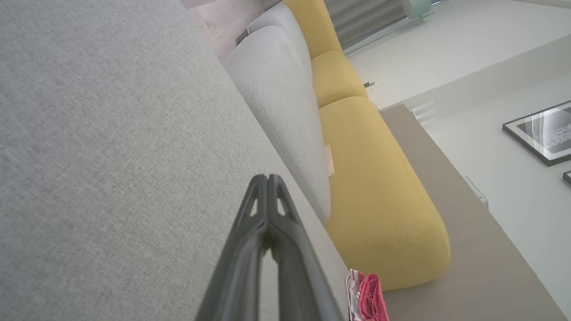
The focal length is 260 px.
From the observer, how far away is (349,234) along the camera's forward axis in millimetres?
903

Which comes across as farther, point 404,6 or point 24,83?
point 404,6

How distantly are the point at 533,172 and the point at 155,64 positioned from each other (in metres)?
1.840

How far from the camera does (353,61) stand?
310.0 centimetres

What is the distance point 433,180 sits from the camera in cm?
130.4

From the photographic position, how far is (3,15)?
0.403 feet

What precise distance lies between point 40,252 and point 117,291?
0.045 m

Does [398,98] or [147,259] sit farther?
[398,98]

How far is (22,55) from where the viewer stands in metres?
0.126

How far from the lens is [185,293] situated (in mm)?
177

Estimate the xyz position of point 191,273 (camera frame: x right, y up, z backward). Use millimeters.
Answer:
(-70, -84, -187)

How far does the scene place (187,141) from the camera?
0.759 feet

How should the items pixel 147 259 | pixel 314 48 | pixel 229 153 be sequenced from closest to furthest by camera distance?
pixel 147 259, pixel 229 153, pixel 314 48

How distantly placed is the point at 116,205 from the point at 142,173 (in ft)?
0.102

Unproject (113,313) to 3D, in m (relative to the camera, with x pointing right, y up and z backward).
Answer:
(-0.094, -0.084, -0.131)

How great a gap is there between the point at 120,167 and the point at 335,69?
218.5 cm

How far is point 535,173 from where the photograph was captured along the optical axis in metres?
1.386

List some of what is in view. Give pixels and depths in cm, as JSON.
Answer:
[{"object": "garment", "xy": [371, 309], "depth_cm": 50.9}]
